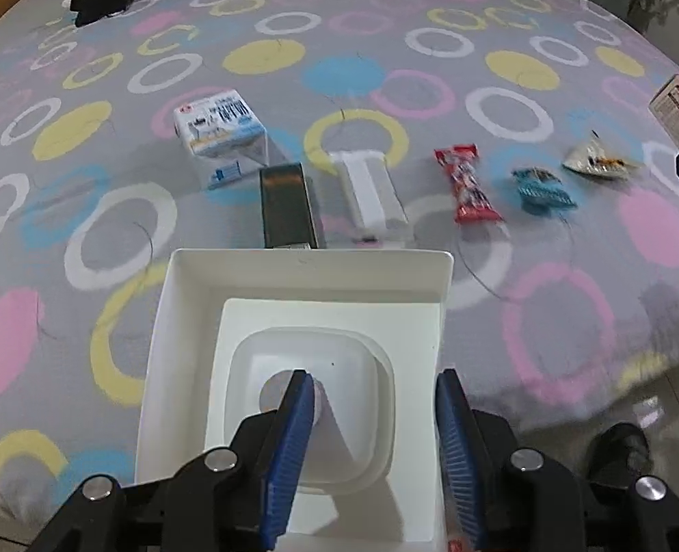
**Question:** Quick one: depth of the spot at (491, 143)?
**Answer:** 15.2 inches.

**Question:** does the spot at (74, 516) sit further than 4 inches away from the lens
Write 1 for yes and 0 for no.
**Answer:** 0

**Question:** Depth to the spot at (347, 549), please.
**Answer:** 4.4 inches.

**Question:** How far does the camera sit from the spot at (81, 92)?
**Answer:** 18.7 inches.

